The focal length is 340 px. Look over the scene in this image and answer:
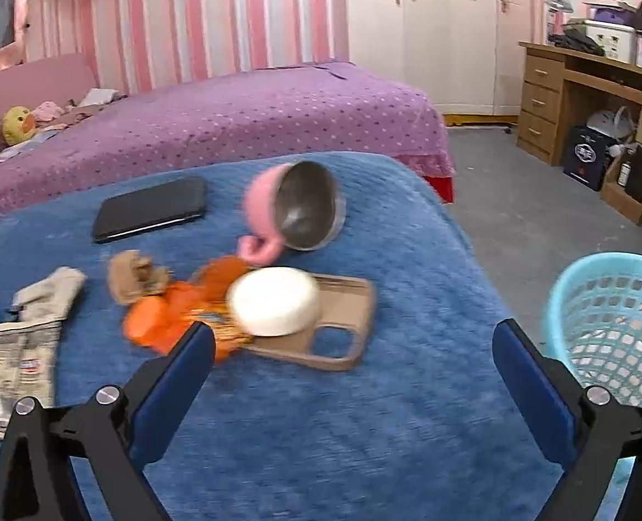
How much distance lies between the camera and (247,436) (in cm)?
16.8

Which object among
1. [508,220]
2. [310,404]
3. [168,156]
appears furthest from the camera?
[508,220]

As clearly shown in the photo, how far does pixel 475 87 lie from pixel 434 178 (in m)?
1.75

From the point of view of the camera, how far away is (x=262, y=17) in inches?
87.82

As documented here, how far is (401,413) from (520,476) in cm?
7.7

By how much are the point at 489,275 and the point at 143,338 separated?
100.9cm

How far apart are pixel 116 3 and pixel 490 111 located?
3.35 m

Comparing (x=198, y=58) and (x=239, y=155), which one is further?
(x=198, y=58)

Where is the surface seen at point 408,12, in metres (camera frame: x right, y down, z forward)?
(0.569, -1.694, 1.828)

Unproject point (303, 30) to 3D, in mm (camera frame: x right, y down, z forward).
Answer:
(-183, -1871, 2339)

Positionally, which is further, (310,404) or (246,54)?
(246,54)

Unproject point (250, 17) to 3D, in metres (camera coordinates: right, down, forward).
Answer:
(-0.624, -1.944, 2.215)

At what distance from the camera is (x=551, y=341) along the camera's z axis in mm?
187

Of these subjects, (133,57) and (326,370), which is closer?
(326,370)

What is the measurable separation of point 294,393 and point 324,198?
0.615 feet

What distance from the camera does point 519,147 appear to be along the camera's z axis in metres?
1.93

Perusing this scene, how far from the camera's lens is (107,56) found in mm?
2160

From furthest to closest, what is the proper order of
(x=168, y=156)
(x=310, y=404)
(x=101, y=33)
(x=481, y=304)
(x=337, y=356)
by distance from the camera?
(x=101, y=33), (x=168, y=156), (x=481, y=304), (x=337, y=356), (x=310, y=404)

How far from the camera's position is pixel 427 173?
102.6cm

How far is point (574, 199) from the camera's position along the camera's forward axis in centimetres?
131.8

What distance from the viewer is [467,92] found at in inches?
86.91

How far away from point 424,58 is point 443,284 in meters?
2.39

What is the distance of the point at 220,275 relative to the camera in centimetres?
24.3
